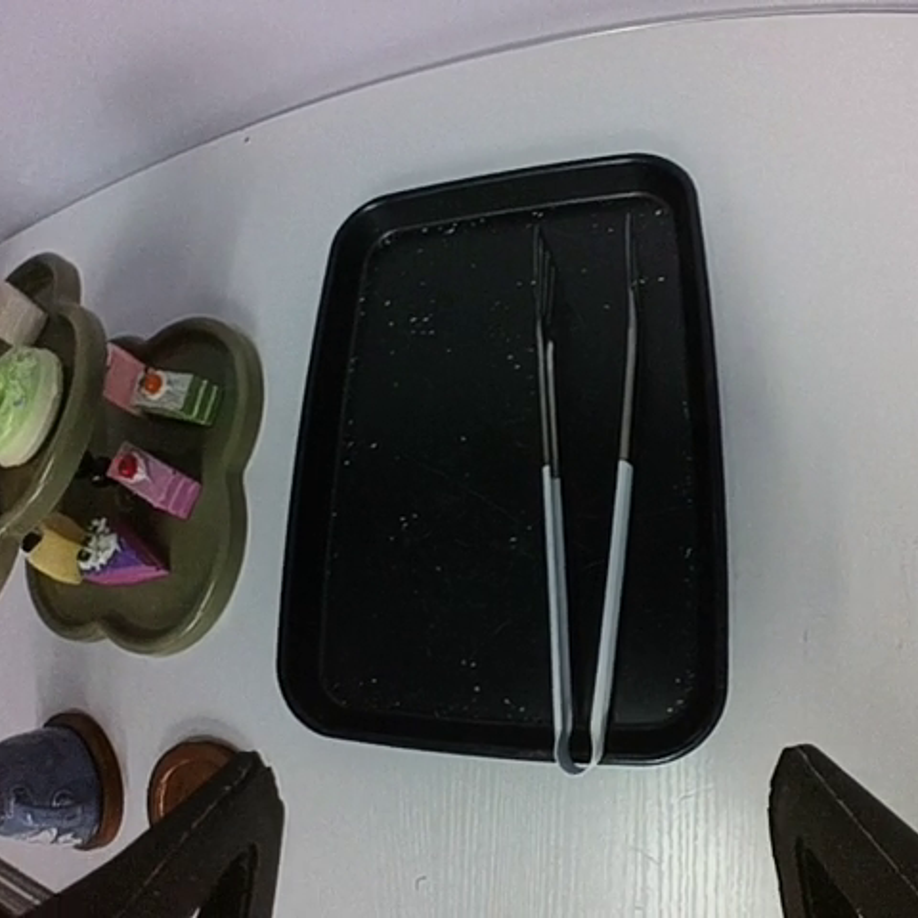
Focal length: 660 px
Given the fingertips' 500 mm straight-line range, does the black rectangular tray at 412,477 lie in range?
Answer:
yes
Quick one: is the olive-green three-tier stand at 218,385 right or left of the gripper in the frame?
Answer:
left
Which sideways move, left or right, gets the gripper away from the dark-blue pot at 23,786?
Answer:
right
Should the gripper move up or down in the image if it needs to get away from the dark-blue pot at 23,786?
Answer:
up
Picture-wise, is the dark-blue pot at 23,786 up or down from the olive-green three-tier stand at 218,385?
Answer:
down
